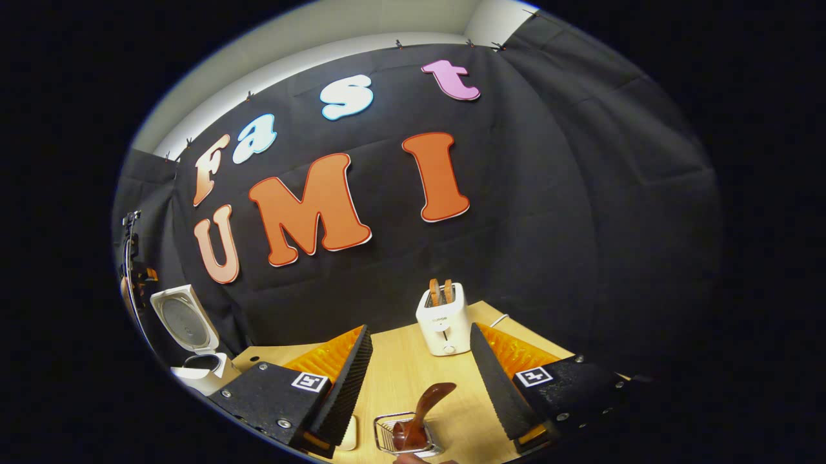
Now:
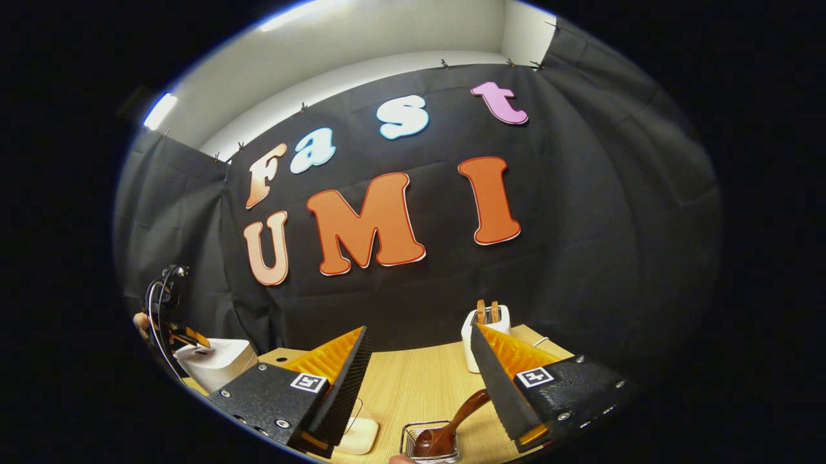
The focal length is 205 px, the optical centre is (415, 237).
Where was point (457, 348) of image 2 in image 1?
[416, 331]
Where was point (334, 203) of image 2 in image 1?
[275, 191]
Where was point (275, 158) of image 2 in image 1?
[218, 151]
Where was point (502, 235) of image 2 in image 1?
[450, 211]
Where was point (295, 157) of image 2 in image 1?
[237, 147]
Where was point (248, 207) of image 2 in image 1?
[195, 205]
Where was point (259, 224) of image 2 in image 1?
[207, 221]
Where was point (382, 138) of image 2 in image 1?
[324, 119]
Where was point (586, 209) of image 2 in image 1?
[539, 185]
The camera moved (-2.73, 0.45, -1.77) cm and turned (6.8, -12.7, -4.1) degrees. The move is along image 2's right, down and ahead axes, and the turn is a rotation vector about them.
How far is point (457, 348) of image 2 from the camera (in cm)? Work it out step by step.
Same point in image 1: (416, 331)
Lens distortion: too large to triangulate
Depth: about 58.3 cm
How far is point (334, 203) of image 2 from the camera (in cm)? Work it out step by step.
Same point in image 1: (275, 191)
Lens distortion: too large to triangulate
Depth: about 62.6 cm
